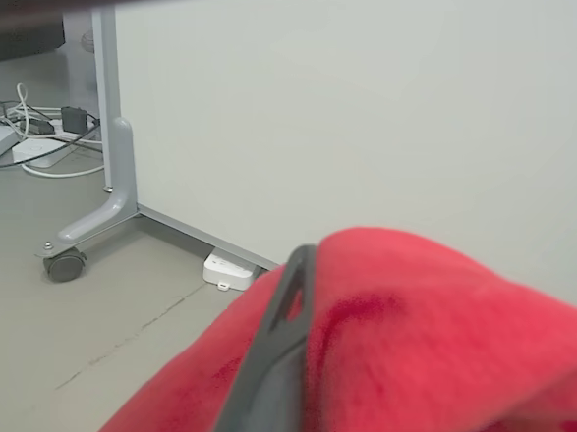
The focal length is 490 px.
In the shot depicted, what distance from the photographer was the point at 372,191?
2.265 feet

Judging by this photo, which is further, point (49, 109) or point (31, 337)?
point (49, 109)

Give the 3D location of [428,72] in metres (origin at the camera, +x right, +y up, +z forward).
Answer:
(0.170, 0.177, 0.584)

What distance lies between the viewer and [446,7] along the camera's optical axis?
1.790 ft

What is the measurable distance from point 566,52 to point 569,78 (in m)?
0.028

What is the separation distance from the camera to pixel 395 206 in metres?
0.680

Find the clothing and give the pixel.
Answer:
(494,347)

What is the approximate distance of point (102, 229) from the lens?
91.1 centimetres

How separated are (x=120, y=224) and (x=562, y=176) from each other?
0.761m

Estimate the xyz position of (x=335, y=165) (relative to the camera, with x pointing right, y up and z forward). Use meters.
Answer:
(0.068, 0.074, 0.705)

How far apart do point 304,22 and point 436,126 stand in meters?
0.221

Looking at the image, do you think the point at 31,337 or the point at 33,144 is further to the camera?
the point at 33,144

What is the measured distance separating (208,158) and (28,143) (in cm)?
69.4

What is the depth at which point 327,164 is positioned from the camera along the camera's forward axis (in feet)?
2.330

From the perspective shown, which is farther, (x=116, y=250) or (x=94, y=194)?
(x=94, y=194)

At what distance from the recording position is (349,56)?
628 mm

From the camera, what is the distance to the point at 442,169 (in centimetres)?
62.3

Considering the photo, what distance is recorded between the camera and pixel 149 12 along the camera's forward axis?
0.766 meters
